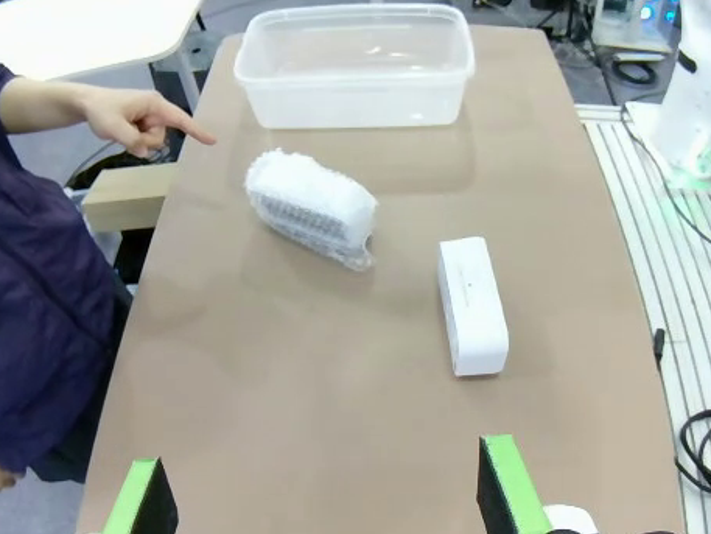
From the look of it, the spot at pixel (293, 204) is 62 cm from the camera.
From the look of it, the spot at pixel (539, 217) is 68 cm from the camera.
From the look of it, the spot at pixel (395, 509) is 48 cm from the camera.
From the look of it, the spot at pixel (433, 450) is 51 cm from the camera.
From the look of it, the spot at pixel (562, 142) is 77 cm from the camera.
From the look of it, the spot at pixel (231, 100) is 86 cm from the camera.
The straight-line distance between the spot at pixel (231, 100) and the spot at pixel (562, 142) is 51 cm.
From the lens, the spot at pixel (419, 186) is about 72 cm away.
